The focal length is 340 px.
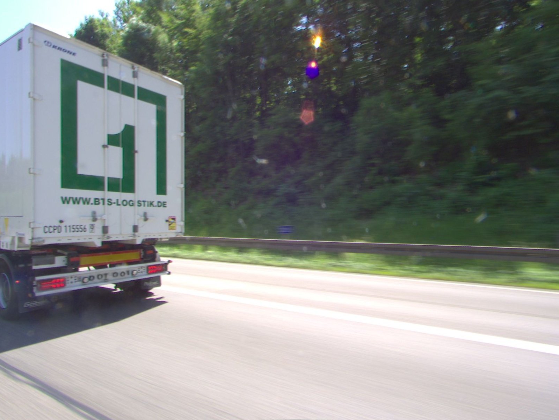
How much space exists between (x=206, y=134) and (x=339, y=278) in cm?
460

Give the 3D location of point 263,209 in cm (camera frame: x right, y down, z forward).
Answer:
(-81, -4, 1788)

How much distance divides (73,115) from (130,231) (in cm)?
168

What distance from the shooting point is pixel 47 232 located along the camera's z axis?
442cm

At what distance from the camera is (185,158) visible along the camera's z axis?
6.14 metres

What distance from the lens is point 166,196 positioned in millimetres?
5803

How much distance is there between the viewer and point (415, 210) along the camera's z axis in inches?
517

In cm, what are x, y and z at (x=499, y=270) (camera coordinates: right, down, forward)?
(563, 149, 853)

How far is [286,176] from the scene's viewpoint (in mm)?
21982

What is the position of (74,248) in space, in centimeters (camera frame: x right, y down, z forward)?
(-301, 55, 516)

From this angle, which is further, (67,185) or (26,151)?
(26,151)

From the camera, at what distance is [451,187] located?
1461 centimetres

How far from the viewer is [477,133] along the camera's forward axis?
562 inches

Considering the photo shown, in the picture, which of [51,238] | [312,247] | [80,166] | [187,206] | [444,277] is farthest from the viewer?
[312,247]

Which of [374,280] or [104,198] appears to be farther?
[374,280]

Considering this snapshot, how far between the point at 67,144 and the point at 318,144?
19.2 m

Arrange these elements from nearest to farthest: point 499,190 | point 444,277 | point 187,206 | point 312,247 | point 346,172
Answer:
point 187,206 < point 444,277 < point 312,247 < point 499,190 < point 346,172

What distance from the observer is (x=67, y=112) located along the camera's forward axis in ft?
14.9

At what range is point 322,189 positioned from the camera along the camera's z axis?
18.4m

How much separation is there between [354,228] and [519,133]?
9.30m

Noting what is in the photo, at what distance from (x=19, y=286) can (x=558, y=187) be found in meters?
14.5

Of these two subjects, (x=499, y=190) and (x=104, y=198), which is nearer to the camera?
(x=104, y=198)

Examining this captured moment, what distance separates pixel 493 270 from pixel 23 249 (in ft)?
31.1
